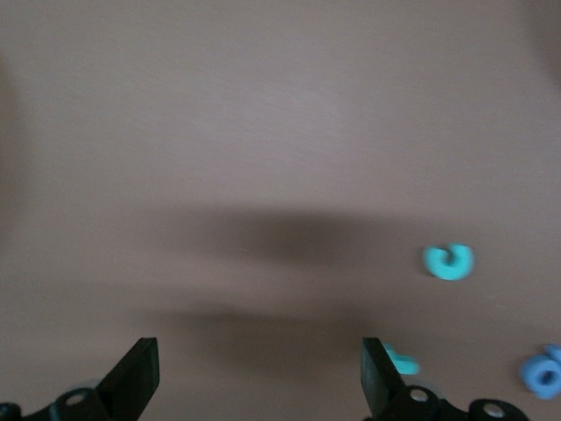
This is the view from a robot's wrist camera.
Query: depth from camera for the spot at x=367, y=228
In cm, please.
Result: 21.7 cm
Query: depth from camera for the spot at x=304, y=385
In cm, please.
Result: 22.9 cm
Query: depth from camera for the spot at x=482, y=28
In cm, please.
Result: 20.4 cm
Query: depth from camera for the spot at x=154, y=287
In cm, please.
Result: 22.4 cm
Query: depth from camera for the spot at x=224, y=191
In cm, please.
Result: 21.7 cm
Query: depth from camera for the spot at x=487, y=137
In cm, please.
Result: 21.0 cm
